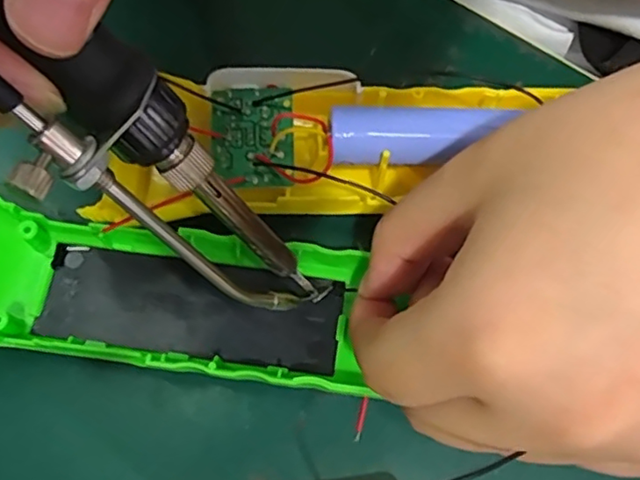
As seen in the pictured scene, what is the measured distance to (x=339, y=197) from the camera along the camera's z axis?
0.616 ft

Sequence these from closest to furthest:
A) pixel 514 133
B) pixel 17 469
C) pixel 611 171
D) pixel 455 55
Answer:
pixel 611 171, pixel 514 133, pixel 17 469, pixel 455 55

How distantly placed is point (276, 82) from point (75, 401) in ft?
0.390

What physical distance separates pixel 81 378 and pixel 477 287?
5.28 inches

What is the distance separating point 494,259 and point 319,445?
96 millimetres

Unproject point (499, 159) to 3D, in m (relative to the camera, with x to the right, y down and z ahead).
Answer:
(0.039, -0.017, 0.132)

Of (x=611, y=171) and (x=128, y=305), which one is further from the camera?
(x=128, y=305)

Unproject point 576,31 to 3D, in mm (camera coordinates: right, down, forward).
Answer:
(107, -87, 255)

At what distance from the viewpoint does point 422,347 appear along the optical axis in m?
0.120

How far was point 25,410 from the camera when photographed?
0.619 ft

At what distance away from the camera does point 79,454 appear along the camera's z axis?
183 mm

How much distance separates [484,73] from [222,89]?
3.93 inches

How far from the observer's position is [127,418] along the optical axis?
18.5cm

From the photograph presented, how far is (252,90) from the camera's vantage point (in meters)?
0.196

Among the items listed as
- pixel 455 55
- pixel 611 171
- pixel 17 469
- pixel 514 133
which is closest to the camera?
pixel 611 171

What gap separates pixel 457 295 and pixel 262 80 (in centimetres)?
11.2

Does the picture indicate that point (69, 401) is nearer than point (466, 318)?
No

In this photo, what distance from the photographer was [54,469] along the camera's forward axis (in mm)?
182

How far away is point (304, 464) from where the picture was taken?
0.181 meters

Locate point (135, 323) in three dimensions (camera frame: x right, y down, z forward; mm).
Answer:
(-57, 26, 189)

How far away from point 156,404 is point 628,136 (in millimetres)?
147

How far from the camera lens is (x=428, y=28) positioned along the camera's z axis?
23.5cm

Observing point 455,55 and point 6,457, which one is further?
point 455,55
